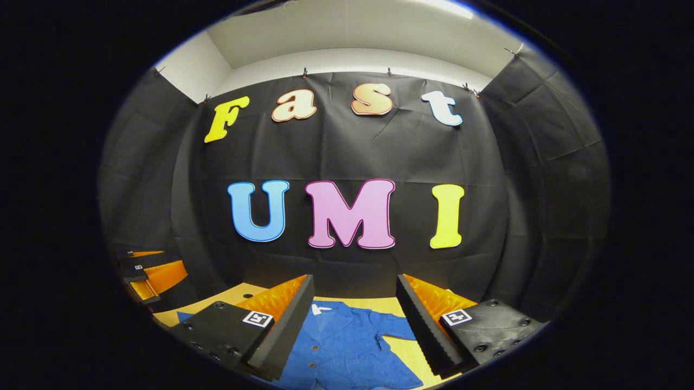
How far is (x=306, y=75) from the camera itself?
2.314ft

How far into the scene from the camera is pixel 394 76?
27.48 inches

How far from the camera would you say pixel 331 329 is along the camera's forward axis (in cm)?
44.9

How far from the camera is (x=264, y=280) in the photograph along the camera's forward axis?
2.373 ft

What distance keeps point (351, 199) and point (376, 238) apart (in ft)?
0.679

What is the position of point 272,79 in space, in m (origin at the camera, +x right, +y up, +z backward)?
(-0.436, 0.785, -0.682)

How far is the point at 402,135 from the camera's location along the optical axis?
68.0cm

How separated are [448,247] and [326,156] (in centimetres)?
69.7

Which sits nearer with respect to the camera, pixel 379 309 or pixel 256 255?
pixel 379 309

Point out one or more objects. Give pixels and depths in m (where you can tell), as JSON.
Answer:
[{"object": "collar", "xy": [321, 310], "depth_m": 0.600}, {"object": "sleeve", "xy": [393, 328]}, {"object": "garment", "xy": [339, 351]}, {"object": "tabletop", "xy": [411, 351]}]

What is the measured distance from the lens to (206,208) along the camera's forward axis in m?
0.675

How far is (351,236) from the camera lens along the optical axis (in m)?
0.682

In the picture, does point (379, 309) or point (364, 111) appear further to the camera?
point (364, 111)

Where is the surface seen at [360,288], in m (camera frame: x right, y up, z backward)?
(0.057, -0.463, -0.698)

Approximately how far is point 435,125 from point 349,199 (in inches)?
22.23

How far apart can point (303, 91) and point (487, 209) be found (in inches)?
44.47

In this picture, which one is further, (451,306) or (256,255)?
(256,255)

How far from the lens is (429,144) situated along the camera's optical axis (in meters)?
0.672
